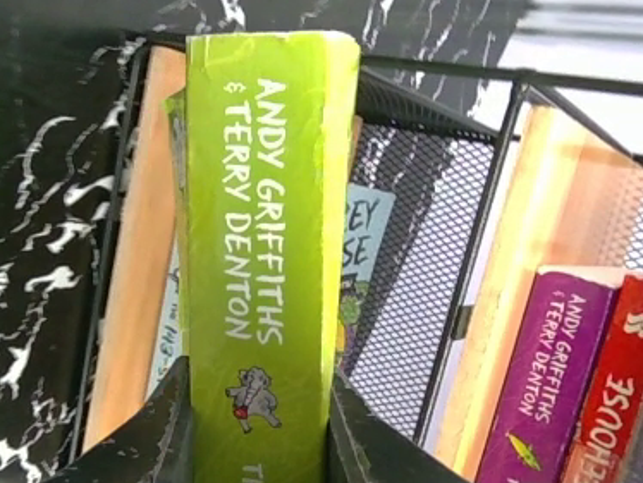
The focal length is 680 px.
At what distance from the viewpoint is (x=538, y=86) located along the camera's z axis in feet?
0.617

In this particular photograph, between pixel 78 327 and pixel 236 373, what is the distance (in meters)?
0.193

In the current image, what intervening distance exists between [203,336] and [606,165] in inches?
7.14

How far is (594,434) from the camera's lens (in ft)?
0.647

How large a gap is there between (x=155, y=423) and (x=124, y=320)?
0.632 feet

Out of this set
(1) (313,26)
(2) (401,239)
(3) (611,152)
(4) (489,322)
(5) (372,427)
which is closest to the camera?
(5) (372,427)

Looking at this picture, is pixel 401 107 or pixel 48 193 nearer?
pixel 48 193

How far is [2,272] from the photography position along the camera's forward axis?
0.802 ft

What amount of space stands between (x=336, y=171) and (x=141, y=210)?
0.188 meters

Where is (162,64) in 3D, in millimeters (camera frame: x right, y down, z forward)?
(-64, -71, 270)

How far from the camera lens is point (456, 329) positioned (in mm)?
194

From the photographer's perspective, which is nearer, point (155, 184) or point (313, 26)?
point (155, 184)

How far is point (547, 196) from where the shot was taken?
7.82 inches

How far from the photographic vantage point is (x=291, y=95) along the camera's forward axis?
10.3 centimetres

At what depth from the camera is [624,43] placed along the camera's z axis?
1.909 feet

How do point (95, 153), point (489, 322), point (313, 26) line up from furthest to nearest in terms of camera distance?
point (313, 26) > point (95, 153) > point (489, 322)

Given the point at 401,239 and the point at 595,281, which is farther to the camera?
the point at 401,239

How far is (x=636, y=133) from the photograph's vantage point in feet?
1.803

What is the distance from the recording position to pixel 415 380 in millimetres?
450

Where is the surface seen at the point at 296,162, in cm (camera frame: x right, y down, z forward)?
(-0.4, -1.2, 10.4)

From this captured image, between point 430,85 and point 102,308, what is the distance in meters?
0.289

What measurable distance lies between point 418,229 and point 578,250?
26.9 centimetres

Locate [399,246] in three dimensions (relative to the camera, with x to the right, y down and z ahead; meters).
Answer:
(0.056, 0.004, 0.495)
